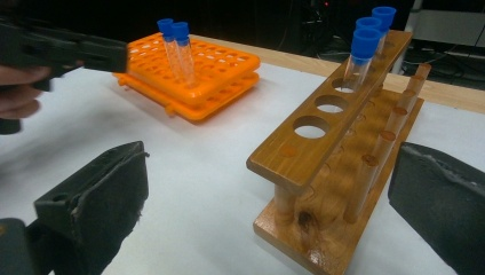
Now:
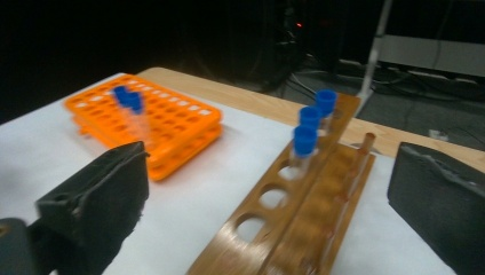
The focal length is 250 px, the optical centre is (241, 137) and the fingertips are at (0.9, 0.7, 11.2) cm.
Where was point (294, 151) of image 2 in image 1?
[350, 59]
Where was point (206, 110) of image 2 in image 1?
[245, 57]
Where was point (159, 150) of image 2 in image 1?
[199, 89]
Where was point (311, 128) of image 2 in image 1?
[373, 31]
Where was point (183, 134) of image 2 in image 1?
[223, 75]
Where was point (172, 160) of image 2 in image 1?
[210, 102]
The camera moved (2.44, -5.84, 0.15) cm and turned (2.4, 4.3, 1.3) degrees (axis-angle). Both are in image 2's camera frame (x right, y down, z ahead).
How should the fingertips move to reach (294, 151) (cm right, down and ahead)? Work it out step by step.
Same point in image 1: (350, 59)
Lens distortion: small
With the camera's turn undone = (350, 59) rotated by (-2.4, -4.3, -1.3) degrees = (326, 70)
Shift in y = 70 - 151 = -81 px
Pixels from centre = 70 - 137 = -67 px
Depth = (focal length · move down - pixels from centre · move ahead) / shift = (250 · (-5.84) - (-67) · 0.15) / (-81) = (-1460 - (-10.05)) / (-81) = -1449.95 / (-81) = 17.9 cm
Right of the camera = (x - centre x) · depth / focal length = (294 - 241) · 17.9 / 250 = 3.8 cm
Down from the camera = (y - centre y) · depth / focal length = (151 - 137) · 17.9 / 250 = 1.0 cm
Offset = (right, down, depth) - fingertips = (3.8, 1.0, 17.9) - (0.9, 0.7, 11.2) = (2.9, 0.3, 6.7) cm
Between the fingers? no
